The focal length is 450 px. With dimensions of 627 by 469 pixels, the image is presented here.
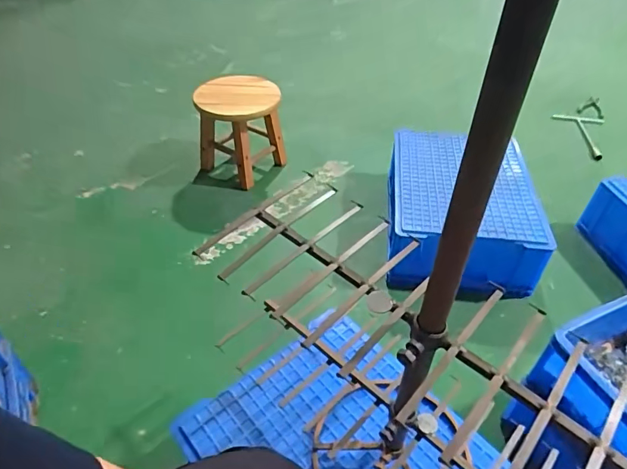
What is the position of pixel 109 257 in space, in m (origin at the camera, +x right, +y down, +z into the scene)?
(-0.528, 0.059, 1.157)

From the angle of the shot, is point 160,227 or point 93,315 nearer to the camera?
point 93,315

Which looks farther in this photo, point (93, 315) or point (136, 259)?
point (136, 259)

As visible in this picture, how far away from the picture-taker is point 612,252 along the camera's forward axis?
111.5 cm

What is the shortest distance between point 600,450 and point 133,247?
1.106 m

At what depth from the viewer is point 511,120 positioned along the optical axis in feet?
0.870

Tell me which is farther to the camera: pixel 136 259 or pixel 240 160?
pixel 240 160

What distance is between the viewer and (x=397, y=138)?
47.25 inches

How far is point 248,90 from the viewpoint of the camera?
51.47 inches

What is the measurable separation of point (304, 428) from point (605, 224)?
2.972ft

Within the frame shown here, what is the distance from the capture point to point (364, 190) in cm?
143.9

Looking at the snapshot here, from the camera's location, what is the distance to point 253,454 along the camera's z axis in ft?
1.417

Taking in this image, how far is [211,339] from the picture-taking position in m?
0.993

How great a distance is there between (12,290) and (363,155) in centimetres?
131.5

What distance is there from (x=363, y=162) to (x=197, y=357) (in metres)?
1.185

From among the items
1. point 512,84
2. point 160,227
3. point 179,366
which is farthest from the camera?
point 160,227

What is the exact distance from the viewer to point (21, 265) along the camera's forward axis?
1088mm

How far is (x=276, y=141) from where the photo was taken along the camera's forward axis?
4.660 ft

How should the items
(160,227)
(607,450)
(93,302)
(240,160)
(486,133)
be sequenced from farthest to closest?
(240,160), (160,227), (93,302), (607,450), (486,133)

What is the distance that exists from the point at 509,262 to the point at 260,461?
0.746 meters

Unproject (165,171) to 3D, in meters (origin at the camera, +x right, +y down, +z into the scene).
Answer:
(-0.443, -0.191, 1.343)

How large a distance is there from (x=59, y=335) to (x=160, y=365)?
23.2 centimetres

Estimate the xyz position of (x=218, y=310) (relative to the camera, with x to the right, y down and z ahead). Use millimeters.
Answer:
(-219, 175, 1030)
